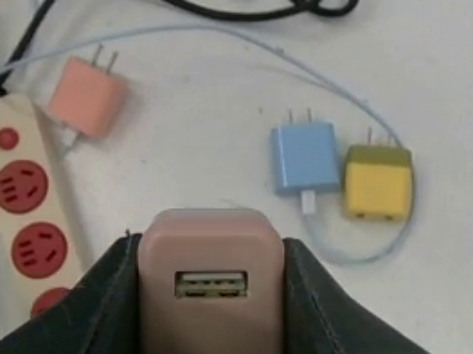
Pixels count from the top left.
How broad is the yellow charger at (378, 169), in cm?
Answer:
About 4.3 centimeters
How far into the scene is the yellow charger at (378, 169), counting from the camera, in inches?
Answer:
About 17.7 inches
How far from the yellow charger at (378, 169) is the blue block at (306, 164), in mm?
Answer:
About 46 millimeters
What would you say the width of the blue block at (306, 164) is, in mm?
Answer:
About 42 millimeters
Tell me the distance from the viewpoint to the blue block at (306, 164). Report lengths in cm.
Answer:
About 45.6 centimeters
